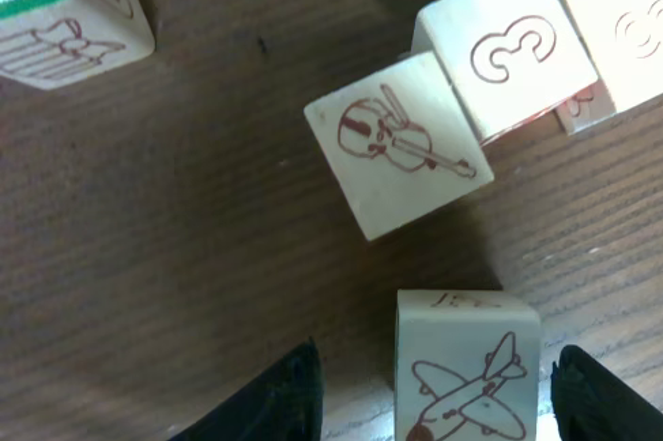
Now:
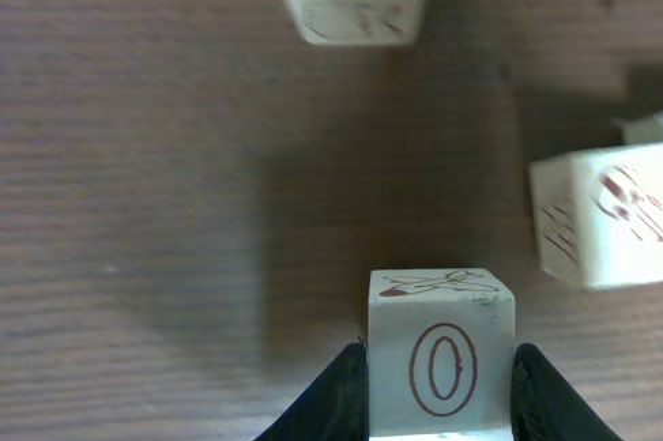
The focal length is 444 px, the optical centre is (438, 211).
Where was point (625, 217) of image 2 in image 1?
[383, 152]
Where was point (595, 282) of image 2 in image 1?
[373, 236]
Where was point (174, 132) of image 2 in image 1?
out of view
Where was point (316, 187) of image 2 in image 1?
[108, 231]
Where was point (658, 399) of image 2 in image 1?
[549, 324]
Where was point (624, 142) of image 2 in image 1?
hidden
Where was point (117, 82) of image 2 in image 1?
out of view
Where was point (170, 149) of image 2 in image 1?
out of view
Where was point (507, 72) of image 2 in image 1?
[266, 47]
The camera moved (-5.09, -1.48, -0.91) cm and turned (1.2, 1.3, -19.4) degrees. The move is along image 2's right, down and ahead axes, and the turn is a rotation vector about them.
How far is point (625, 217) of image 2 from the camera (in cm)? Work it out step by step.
Match in image 1: (383, 152)
Lens distortion: small
With the camera's turn undone = (383, 152) rotated by (-1.2, -1.3, 19.4) degrees = (394, 145)
Parallax in x = 394 - 625 = -231 px
Pixels from centre = 394 - 438 = -44 px
Depth = (focal length · move right - pixels from centre · move ahead) / parallax = (444 · (-5.09) - (-44) · (-0.91)) / (-231) = (-2259.96 - 40.04) / (-231) = -2300 / (-231) = 10.0 cm
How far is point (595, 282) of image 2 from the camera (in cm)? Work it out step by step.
Match in image 1: (373, 236)
Lens distortion: small
With the camera's turn undone = (373, 236) rotated by (-1.2, -1.3, 19.4) degrees = (357, 220)
Parallax in x = 357 - 595 = -238 px
Pixels from centre = 357 - 438 = -81 px
Depth = (focal length · move right - pixels from centre · move ahead) / parallax = (444 · (-5.09) - (-81) · (-0.91)) / (-238) = (-2259.96 - 73.71) / (-238) = -2333.67 / (-238) = 9.8 cm
